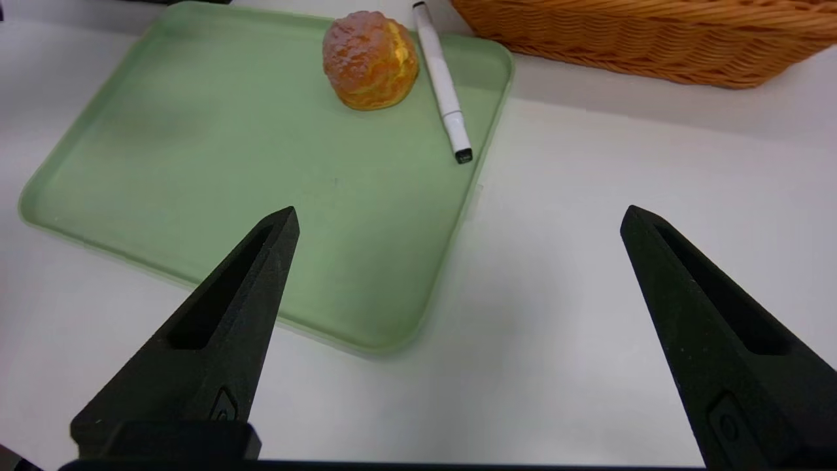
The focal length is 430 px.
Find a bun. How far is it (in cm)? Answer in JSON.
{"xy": [370, 61], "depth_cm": 31.2}
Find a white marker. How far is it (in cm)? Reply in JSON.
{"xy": [428, 38], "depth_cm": 34.1}
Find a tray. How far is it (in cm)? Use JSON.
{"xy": [216, 138], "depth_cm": 37.0}
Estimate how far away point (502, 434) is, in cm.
24.5
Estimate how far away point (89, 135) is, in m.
0.399
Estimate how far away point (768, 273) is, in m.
0.255
